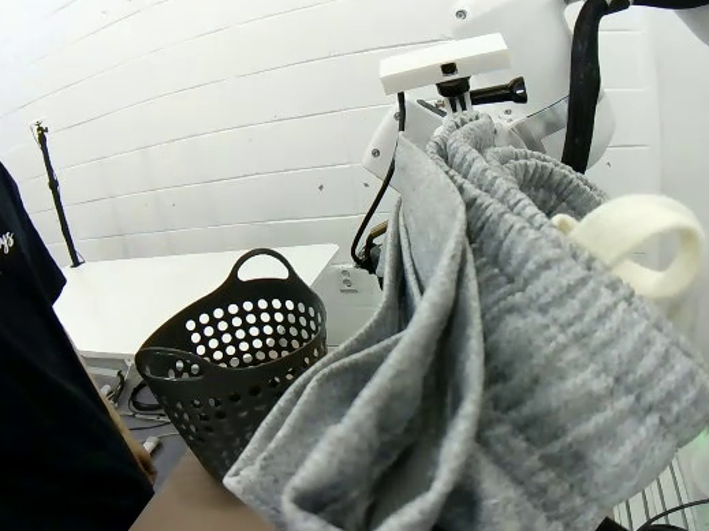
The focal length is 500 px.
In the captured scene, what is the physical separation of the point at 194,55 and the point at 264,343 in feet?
4.73

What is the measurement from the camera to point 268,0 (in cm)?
157.4

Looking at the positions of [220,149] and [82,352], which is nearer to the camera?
[82,352]

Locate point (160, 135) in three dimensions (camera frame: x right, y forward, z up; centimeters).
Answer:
(-79.4, 187.4, 53.3)

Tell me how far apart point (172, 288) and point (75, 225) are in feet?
4.26

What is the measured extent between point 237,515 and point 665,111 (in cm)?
161.6

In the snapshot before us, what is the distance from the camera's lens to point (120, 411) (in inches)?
88.27

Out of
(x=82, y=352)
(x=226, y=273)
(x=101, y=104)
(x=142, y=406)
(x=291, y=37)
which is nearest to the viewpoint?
(x=82, y=352)

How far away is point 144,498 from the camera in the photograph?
0.61 meters

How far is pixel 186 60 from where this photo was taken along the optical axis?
1.72m

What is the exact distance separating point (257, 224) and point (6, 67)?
5.343ft

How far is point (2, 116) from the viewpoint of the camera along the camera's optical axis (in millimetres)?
2042

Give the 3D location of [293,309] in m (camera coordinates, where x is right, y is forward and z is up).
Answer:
(-0.084, 0.670, -0.059)

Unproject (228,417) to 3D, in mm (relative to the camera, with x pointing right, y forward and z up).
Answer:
(-138, 512, -165)

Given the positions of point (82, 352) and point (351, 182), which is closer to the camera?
point (82, 352)

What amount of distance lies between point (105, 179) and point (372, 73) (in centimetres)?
128.0

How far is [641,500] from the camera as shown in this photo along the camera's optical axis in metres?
0.59

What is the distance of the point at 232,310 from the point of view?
0.70 metres

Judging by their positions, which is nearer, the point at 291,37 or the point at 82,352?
the point at 82,352

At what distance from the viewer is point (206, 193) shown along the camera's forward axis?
6.303ft

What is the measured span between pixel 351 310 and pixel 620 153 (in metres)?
1.18

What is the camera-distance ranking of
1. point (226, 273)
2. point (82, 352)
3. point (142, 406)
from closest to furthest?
point (82, 352) → point (226, 273) → point (142, 406)

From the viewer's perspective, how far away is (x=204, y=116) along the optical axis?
1.80 m
